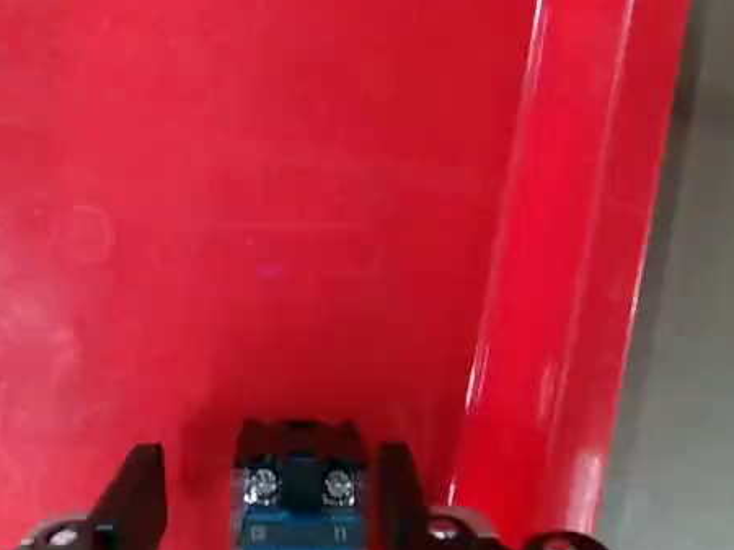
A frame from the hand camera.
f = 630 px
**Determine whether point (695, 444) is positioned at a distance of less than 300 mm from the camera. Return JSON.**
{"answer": true}

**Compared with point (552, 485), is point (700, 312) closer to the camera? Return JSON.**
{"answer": false}

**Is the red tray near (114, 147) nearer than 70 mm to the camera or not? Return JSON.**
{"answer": false}

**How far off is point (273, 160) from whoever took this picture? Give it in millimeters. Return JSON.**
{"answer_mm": 164}

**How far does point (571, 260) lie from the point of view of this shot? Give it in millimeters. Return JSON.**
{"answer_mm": 149}

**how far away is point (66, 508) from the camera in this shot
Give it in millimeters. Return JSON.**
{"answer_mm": 160}

